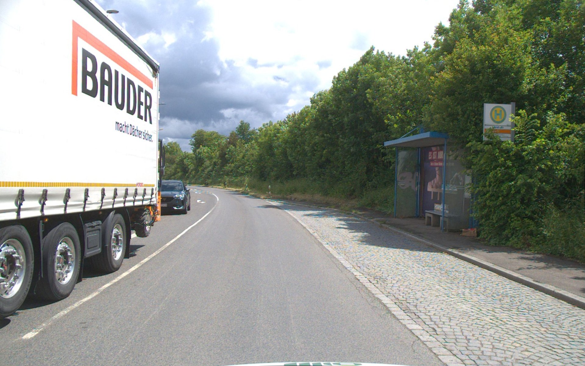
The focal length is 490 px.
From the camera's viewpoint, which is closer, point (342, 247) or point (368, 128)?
point (342, 247)

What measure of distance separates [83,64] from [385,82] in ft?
58.7

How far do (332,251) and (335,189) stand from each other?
23.1 meters

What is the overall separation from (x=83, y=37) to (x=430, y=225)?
41.3 ft

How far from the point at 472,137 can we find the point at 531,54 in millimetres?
2747

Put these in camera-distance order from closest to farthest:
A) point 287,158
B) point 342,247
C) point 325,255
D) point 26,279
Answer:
1. point 26,279
2. point 325,255
3. point 342,247
4. point 287,158

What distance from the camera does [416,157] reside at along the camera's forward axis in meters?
19.5

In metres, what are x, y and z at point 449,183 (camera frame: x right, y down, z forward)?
(5.19, 0.10, 16.81)

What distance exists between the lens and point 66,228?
6.43 meters

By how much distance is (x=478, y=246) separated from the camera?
11549 millimetres

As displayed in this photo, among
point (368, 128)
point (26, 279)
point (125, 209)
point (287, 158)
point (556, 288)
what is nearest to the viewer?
point (26, 279)

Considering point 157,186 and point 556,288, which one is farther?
point 157,186

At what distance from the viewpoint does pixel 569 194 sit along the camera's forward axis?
11.9 meters

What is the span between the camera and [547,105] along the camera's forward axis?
13166 mm

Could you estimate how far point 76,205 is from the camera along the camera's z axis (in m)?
6.55

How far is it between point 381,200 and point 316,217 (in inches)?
244

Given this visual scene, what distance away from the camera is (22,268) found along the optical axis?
209 inches

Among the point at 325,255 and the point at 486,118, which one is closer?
the point at 325,255

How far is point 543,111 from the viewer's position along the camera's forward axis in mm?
12593

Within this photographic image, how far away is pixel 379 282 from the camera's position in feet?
24.9

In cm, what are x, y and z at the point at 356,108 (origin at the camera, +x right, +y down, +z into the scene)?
(346, -398, 2880)

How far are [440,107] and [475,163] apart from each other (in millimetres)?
1769

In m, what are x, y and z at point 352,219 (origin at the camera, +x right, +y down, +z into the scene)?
(2.22, 1.49, 19.59)
